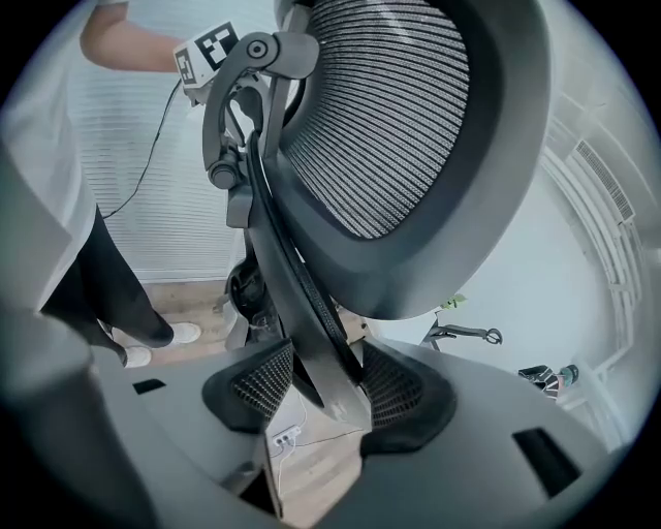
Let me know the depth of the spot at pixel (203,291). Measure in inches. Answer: 33.5 inches
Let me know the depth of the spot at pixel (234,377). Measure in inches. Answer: 2.2 inches
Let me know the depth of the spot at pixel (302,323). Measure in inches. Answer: 4.0 inches
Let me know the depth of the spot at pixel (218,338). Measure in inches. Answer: 29.3 inches
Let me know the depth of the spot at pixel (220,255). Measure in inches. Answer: 33.3 inches
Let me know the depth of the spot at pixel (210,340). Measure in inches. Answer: 27.8 inches
